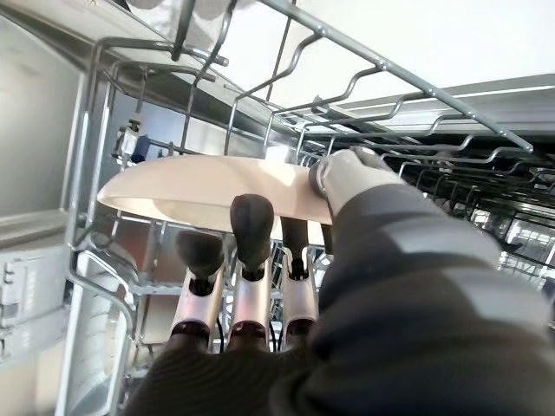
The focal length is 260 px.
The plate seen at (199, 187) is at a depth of 0.121 metres.
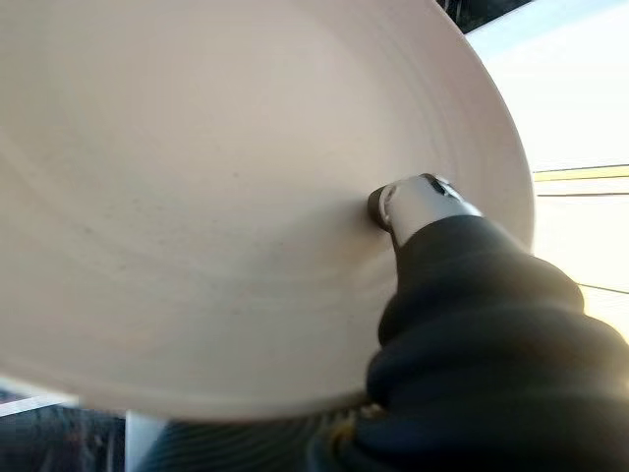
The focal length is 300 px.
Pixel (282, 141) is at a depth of 0.127 metres.
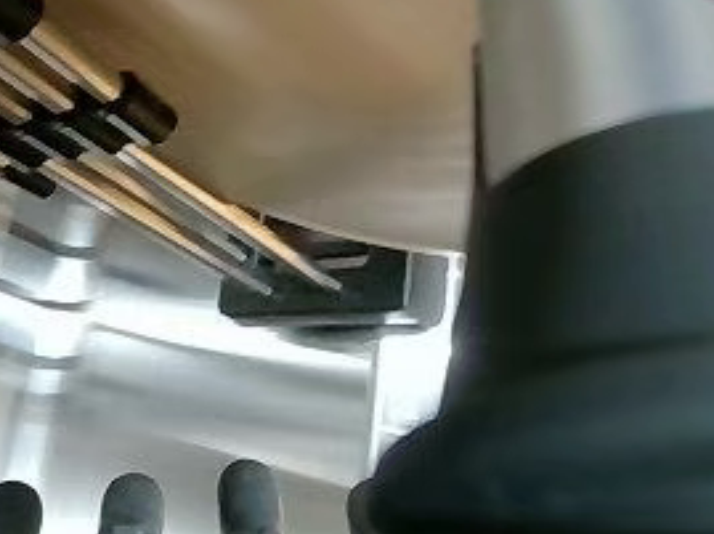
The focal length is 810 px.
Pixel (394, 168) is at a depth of 0.230 metres.
